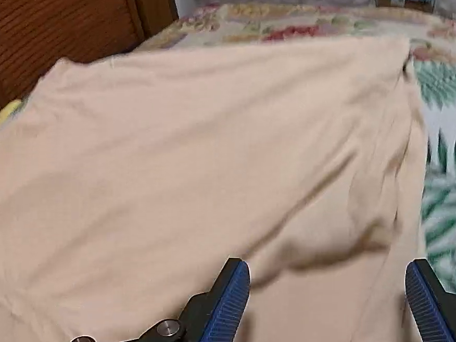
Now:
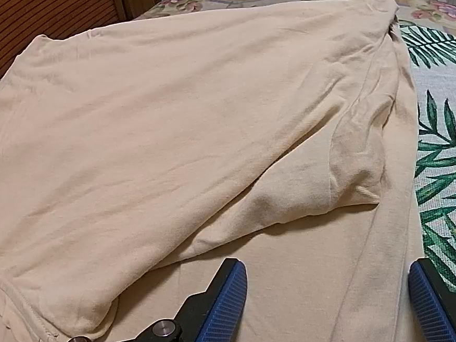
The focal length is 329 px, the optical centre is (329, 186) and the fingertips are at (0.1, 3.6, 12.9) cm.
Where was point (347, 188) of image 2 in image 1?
[363, 232]
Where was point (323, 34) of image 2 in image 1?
[340, 76]
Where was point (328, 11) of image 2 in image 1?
[344, 51]
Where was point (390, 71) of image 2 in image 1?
[403, 118]
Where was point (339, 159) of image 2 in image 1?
[357, 205]
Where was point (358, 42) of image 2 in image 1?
[374, 87]
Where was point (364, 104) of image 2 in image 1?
[379, 152]
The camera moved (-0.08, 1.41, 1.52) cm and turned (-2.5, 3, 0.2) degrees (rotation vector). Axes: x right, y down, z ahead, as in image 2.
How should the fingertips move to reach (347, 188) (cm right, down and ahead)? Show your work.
Match in image 1: (363, 232)
Lens distortion: small
With the camera's turn undone = (363, 232) rotated by (2.5, -3, -0.2) degrees = (346, 217)
Disparity in y = 217 - 188 = 29 px
Pixels from centre = 217 - 186 = 31 px
Depth = (focal length * move down - pixels from centre * move ahead) / disparity = (329 * 1.41 - 31 * 1.52) / 29 = (463.89 - 47.12) / 29 = 416.77 / 29 = 14.4 cm
Right of the camera = (x - centre x) * depth / focal length = (347 - 329) * 14.4 / 329 = 0.8 cm
Down from the camera = (y - centre y) * depth / focal length = (188 - 186) * 14.4 / 329 = 0.1 cm
From the fingertips = (right, down, depth) - fingertips = (0.8, 0.1, 14.4) - (0.1, 3.6, 12.9) = (0.7, -3.5, 1.5) cm
Between the fingers? no
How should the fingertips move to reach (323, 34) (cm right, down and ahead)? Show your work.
Match in image 1: (340, 76)
Lens distortion: too large to triangulate
Estimated depth ≈ 23.1 cm
Right of the camera ≈ -0.5 cm
Down from the camera ≈ -11.6 cm
From the fingertips = (right, down, depth) - fingertips = (-0.5, -11.6, 23.1) - (0.1, 3.6, 12.9) = (-0.6, -15.2, 10.2) cm
Between the fingers? no
